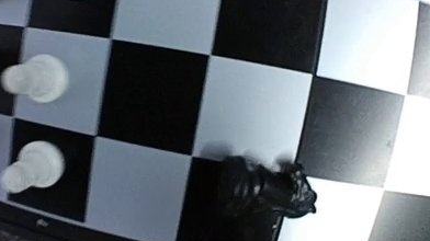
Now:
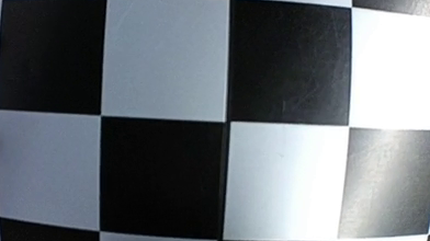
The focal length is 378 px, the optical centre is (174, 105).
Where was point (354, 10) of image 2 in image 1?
out of view
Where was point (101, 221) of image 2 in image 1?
[214, 46]
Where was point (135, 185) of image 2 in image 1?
[250, 16]
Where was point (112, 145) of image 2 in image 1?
out of view
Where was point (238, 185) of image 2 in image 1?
[334, 29]
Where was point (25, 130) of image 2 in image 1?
out of view
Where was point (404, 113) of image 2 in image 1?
out of view
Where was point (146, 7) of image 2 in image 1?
out of view
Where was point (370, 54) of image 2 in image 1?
out of view
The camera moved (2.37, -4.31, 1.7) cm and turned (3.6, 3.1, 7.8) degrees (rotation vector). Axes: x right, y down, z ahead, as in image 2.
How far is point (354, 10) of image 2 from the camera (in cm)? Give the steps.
In image 1: out of view, so can't triangulate
Depth by eye ≈ 9.0 cm
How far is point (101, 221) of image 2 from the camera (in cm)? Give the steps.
In image 1: (214, 46)
Lens distortion: too large to triangulate
Depth by eye ≈ 9.7 cm
